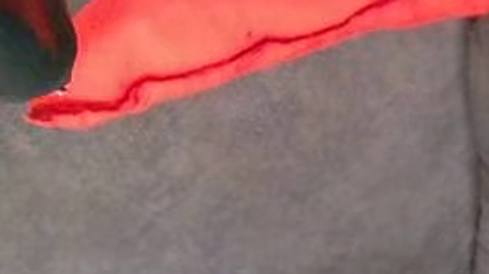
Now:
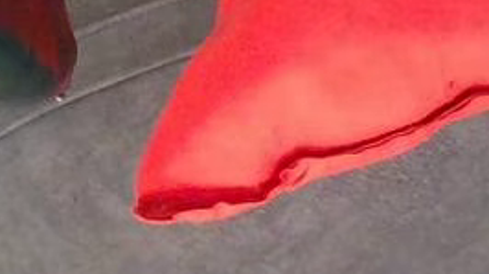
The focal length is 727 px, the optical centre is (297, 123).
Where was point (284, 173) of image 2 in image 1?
[132, 89]
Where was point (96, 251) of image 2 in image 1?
[8, 183]
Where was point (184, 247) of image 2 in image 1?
[82, 182]
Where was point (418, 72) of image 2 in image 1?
[222, 18]
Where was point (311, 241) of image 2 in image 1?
[186, 182]
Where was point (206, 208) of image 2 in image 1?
[76, 111]
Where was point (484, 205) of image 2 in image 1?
[326, 158]
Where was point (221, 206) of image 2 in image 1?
[87, 111]
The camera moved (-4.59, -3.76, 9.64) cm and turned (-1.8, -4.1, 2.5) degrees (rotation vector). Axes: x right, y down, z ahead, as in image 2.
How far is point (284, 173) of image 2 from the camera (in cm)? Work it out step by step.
In image 1: (132, 89)
Lens distortion: small
With the camera's turn undone = (132, 89) rotated by (1.8, 4.1, -2.5) degrees = (184, 73)
Parallax in x = 184 - 284 = -100 px
Pixels from centre = 184 - 297 = -113 px
Depth = (focal length * move right - pixels from centre * move ahead) / parallax = (727 * (-4.59) - (-113) * 9.64) / (-100) = (-3336.93 - (-1089.32)) / (-100) = -2247.61 / (-100) = 22.5 cm
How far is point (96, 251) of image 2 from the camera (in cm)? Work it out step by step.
In image 1: (8, 183)
Lens distortion: small
With the camera's turn undone = (8, 183) rotated by (1.8, 4.1, -2.5) degrees = (70, 170)
Parallax in y = 170 - 251 = -81 px
Pixels from centre = 170 - 123 = 47 px
Depth = (focal length * move down - pixels from centre * move ahead) / parallax = (727 * (-3.76) - 47 * 9.64) / (-81) = (-2733.52 - 453.08) / (-81) = -3186.6 / (-81) = 39.3 cm
